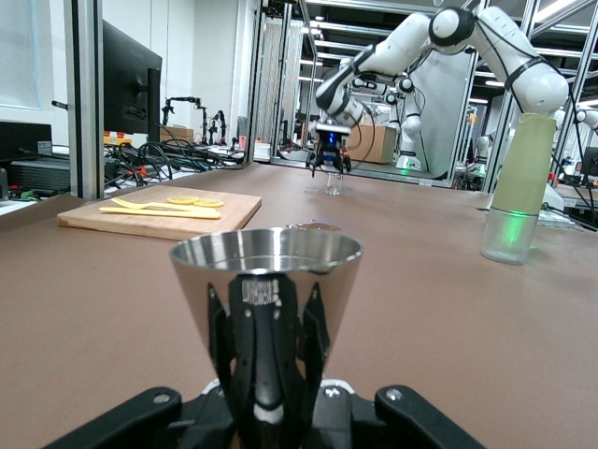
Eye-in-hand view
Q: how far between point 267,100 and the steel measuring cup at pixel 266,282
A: roughly 234.1 cm
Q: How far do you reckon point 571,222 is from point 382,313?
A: roughly 92.6 cm
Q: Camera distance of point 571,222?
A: roughly 99.4 cm
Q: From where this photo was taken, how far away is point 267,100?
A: roughly 226.0 cm
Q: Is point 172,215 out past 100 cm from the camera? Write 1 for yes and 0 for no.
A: 0
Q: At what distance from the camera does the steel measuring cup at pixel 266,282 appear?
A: roughly 7.4 cm
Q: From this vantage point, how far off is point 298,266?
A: roughly 12.6 cm
